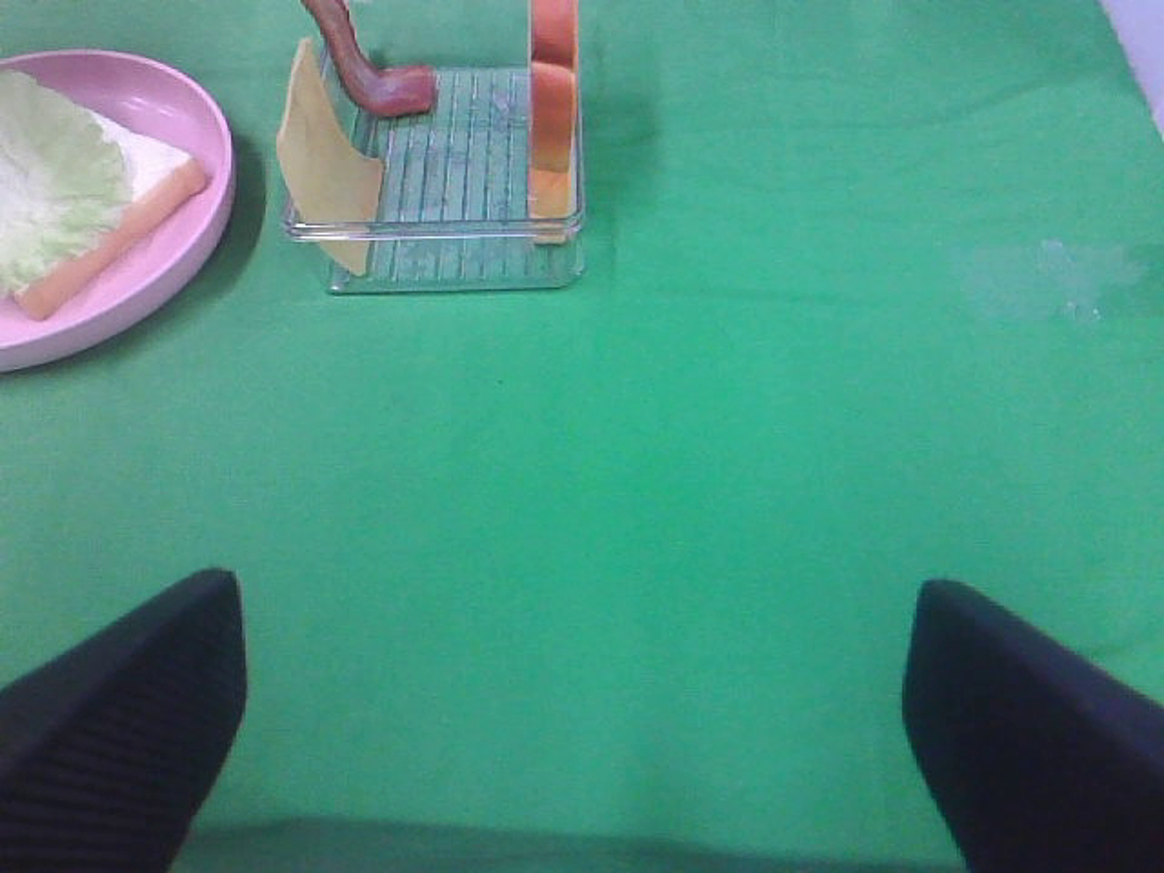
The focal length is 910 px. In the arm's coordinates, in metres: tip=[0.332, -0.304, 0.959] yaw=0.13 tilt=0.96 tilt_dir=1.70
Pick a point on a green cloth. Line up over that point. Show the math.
Green cloth: pixel (728, 457)
Spot straight below the gripper: (566, 870)
Error right in the picture ≈ 0.066 m
Error up in the picture ≈ 0.151 m
Picture right, in the arm's axes = (cos(yaw), sin(yaw)) = (cos(0.13), sin(0.13)) = (0.992, 0.130)
Picture up, in the arm's axes = (-sin(yaw), cos(yaw)) = (-0.130, 0.992)
Move = error right · picture right + error up · picture up = 0.066 · (0.992, 0.130) + 0.151 · (-0.130, 0.992) = (0.046, 0.158) m
Goal = tip + move = (0.332, -0.304) + (0.046, 0.158) = (0.378, -0.146) m
Distance to move = √(0.046² + 0.158²) = 0.165 m
Lined up before moving (within 0.02 m)? 0.165 ≥ 0.02, so no
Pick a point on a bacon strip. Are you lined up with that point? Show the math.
Bacon strip: pixel (373, 77)
Spot straight below the gripper: (566, 870)
Error right in the picture ≈ -0.106 m
Error up in the picture ≈ 0.380 m
Picture right, in the arm's axes = (cos(yaw), sin(yaw)) = (cos(0.13), sin(0.13)) = (0.992, 0.130)
Picture up, in the arm's axes = (-sin(yaw), cos(yaw)) = (-0.130, 0.992)
Move = error right · picture right + error up · picture up = -0.106 · (0.992, 0.130) + 0.380 · (-0.130, 0.992) = (-0.155, 0.363) m
Goal = tip + move = (0.332, -0.304) + (-0.155, 0.363) = (0.177, 0.059) m
Distance to move = √((-0.155)² + 0.363²) = 0.395 m
Lined up (within 0.02 m)? 0.395 ≥ 0.02, so no
